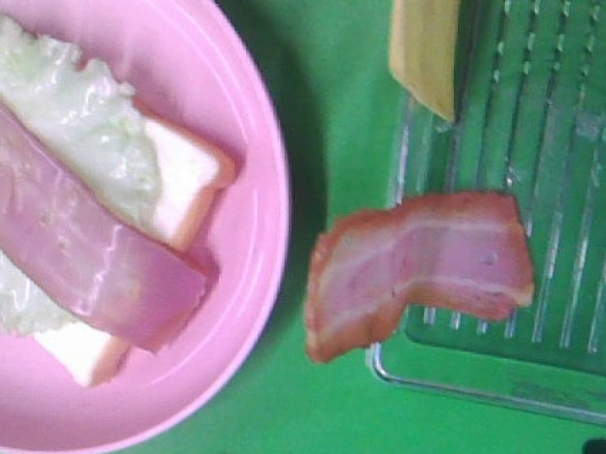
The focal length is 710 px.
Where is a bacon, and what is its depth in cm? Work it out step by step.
Location: (101, 269)
Edge pixels: (16, 264), (83, 185)
Apparent size = √((83 - 16)² + (264 - 185)²) = 104 px
Physical size ≈ 4.1 cm
Depth = focal length · physical size / apparent size = 710 · 4.1 / 104 = 28.0 cm
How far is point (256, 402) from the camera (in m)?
0.307
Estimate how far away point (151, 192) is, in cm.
27.1
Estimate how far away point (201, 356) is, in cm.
29.2
